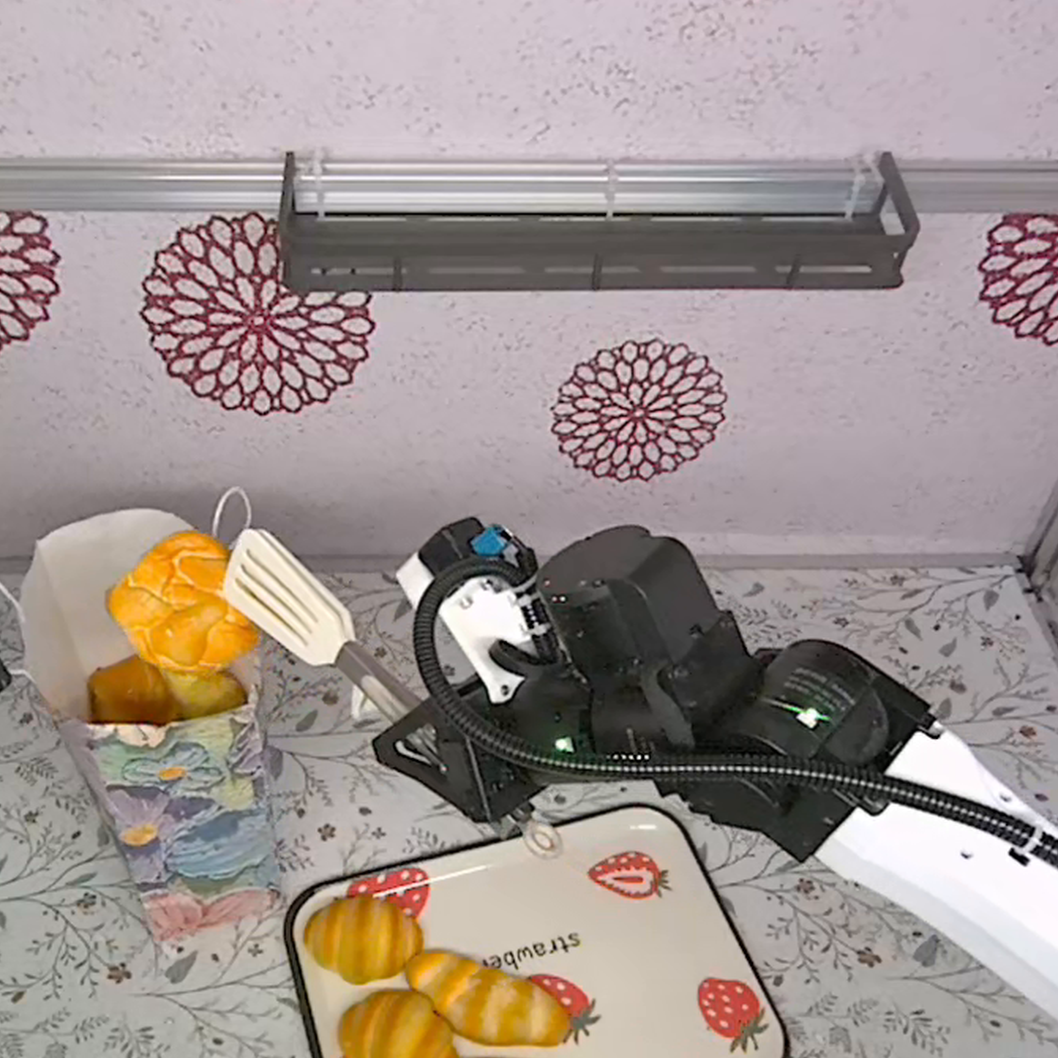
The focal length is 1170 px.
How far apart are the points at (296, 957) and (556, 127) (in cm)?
69.3
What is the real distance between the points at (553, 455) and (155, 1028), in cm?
66.1
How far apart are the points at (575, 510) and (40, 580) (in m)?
0.576
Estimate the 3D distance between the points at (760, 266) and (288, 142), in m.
0.383
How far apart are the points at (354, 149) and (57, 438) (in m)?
0.419
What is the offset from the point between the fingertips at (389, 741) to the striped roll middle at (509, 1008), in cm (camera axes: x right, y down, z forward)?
8.2, 21.5, 21.5
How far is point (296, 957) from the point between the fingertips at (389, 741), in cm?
33.6
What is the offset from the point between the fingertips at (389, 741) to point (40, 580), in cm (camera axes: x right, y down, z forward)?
-27.4, -11.1, 21.2
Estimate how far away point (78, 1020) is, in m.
0.928
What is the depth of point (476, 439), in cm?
117.1
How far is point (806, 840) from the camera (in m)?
0.493
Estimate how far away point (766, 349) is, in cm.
109.5
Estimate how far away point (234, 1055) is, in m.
0.908
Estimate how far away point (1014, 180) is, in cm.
94.5
